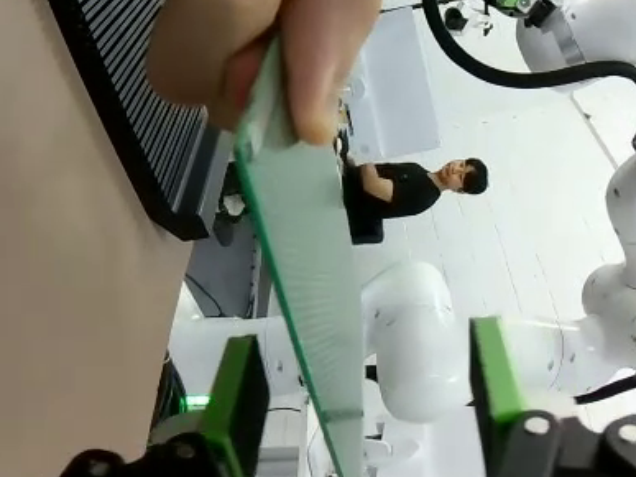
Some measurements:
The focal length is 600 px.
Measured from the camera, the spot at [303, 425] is 1.176 m away.
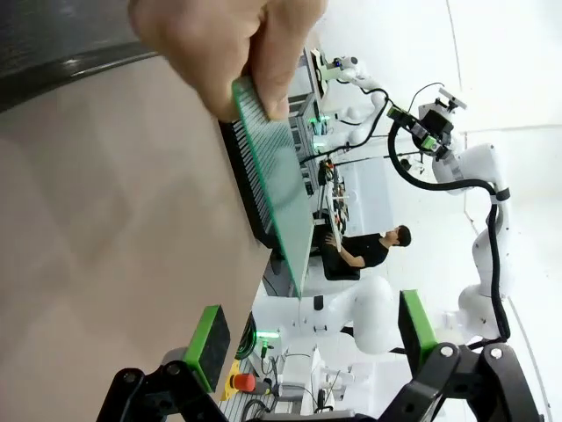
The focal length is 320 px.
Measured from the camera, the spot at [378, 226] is 2.497 m away.
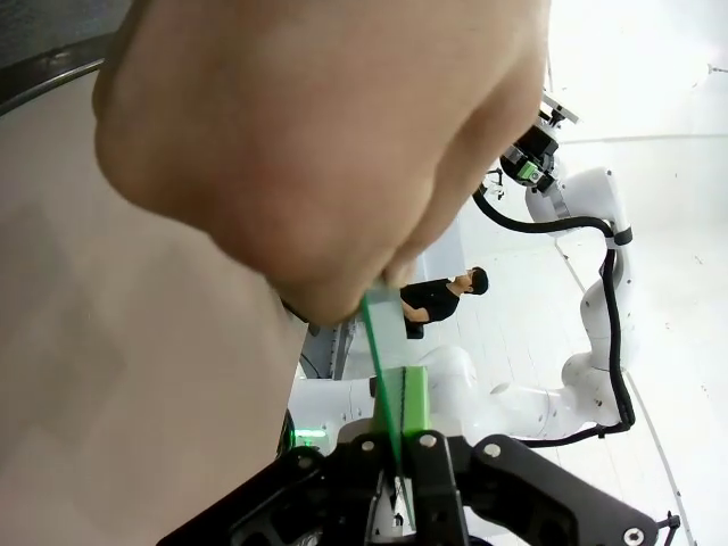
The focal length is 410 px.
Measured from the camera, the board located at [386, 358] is 0.122 m away.
